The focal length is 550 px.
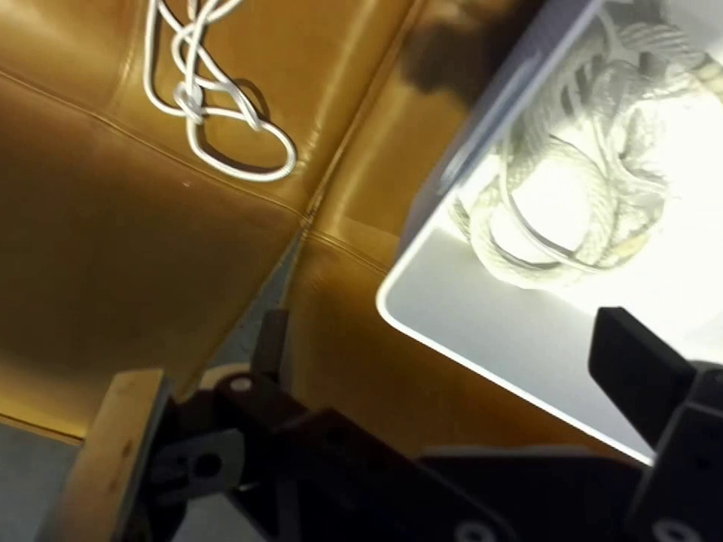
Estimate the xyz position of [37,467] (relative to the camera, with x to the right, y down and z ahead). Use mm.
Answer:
(-257, 156, 430)

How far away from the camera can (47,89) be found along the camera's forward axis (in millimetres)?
485

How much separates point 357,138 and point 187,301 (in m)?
0.205

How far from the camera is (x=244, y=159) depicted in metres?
0.503

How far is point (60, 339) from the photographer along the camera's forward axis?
0.360m

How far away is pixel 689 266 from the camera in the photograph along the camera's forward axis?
1.668 ft

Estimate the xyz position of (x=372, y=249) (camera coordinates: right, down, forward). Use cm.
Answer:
(1.0, -2.1, 52.9)

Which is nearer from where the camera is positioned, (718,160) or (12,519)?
(12,519)

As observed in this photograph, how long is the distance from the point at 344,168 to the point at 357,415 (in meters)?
0.219

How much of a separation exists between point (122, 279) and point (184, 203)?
10.0 cm

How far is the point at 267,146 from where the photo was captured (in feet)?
1.629

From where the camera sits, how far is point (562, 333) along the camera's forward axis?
519mm

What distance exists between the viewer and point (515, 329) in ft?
1.598

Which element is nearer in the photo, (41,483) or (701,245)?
(41,483)

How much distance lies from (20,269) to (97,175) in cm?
11.8

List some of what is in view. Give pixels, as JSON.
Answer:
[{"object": "cord", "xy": [188, 100]}]

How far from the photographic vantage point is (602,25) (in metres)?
0.410
